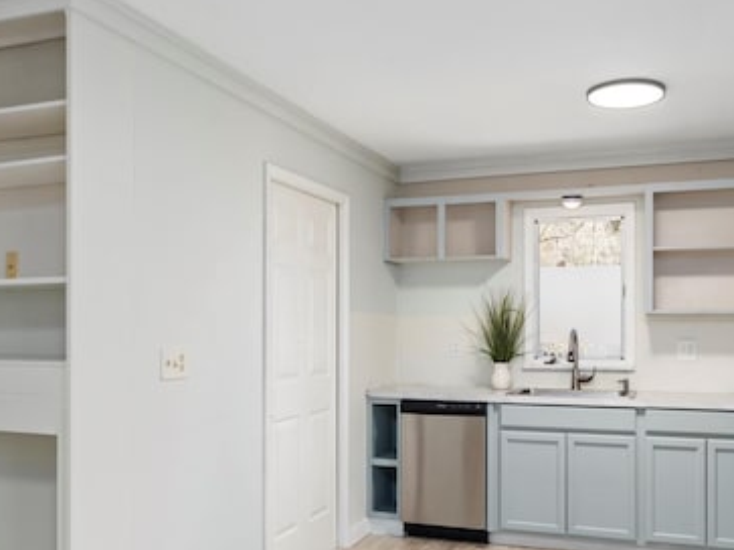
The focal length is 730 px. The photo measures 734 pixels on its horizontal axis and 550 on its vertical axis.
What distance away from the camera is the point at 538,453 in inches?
166

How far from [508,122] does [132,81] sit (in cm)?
205

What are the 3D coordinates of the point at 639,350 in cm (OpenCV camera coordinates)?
(176, 49, 456)

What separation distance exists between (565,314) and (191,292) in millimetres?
2652

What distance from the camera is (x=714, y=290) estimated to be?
441 centimetres

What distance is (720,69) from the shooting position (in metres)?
3.14

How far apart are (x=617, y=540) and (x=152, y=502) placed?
2649 mm

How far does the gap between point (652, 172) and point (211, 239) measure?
2.88m

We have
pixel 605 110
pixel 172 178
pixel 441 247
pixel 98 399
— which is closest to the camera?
pixel 98 399

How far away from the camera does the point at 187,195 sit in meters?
3.09

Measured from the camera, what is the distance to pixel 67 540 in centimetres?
243

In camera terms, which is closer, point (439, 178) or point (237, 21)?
point (237, 21)

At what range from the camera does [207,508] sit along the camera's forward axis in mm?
3123

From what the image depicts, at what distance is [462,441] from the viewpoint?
4381 millimetres

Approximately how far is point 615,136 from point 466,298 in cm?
145

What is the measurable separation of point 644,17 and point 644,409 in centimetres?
222

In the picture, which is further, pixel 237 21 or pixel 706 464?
pixel 706 464

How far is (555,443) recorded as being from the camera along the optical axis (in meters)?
4.17

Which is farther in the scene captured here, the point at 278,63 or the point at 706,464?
the point at 706,464

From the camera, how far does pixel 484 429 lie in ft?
14.2

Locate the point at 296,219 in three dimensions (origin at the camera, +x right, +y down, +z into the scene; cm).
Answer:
(-37, -29, 403)

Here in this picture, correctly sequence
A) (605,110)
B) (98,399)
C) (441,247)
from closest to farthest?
(98,399) → (605,110) → (441,247)

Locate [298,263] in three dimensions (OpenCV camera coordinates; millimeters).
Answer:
(-365, -54, 4021)
